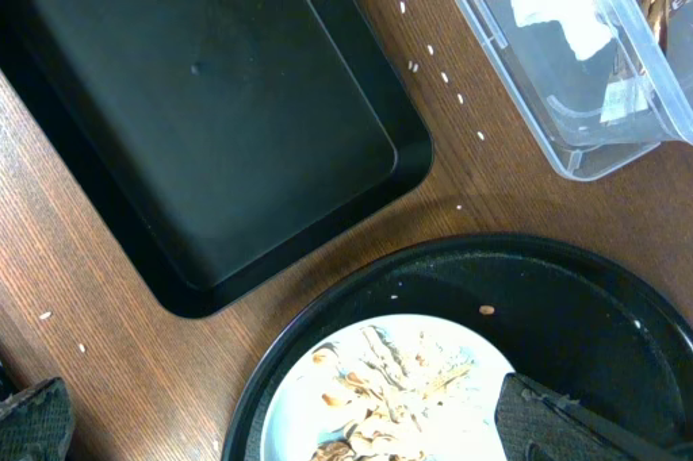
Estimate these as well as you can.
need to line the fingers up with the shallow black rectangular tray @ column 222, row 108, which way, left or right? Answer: Left.
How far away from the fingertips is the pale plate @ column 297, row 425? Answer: Around 9.0 inches.
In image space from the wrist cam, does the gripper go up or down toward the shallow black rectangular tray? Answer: Up.
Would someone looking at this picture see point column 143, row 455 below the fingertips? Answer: Yes.
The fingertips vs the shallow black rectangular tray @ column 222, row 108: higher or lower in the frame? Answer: Lower.
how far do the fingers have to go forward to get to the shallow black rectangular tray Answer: Around 8.8 inches.
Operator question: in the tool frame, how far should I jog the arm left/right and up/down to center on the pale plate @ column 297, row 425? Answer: Right: 0.3 inches, then down: 6.9 inches.
